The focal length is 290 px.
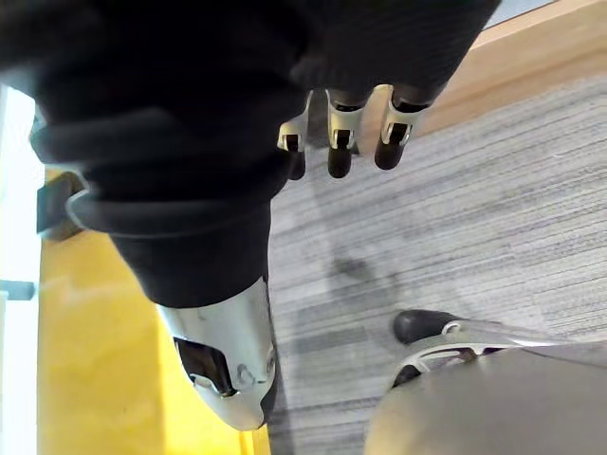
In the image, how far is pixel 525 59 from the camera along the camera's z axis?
1.565 feet

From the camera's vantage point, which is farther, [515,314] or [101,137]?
[515,314]

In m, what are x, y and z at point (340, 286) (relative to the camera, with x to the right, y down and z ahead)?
(0.095, 0.107, 0.613)

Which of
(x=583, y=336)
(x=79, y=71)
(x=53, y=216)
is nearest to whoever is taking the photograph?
(x=79, y=71)

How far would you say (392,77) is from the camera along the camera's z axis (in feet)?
0.22

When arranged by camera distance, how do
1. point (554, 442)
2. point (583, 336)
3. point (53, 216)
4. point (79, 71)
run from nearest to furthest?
point (79, 71) → point (554, 442) → point (583, 336) → point (53, 216)

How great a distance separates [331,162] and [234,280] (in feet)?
0.48

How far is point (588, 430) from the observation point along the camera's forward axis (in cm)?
8.4

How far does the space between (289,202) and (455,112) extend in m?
0.39

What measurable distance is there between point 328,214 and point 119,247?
61.3 cm

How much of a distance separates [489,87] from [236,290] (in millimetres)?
652

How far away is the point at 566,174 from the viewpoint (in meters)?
0.51

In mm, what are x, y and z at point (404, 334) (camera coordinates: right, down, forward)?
(206, 187, 548)

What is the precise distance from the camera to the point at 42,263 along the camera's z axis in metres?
0.64

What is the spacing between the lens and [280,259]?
2.231 feet

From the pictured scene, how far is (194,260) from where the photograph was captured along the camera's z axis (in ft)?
0.19

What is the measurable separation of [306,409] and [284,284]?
257mm

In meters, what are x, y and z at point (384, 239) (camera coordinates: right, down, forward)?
(0.184, 0.006, 0.602)

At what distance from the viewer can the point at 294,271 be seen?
66.0 cm

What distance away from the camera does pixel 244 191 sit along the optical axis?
5.6cm

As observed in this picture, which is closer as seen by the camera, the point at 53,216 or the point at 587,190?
the point at 587,190

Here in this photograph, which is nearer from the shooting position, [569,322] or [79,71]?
[79,71]

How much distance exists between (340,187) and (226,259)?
0.63m
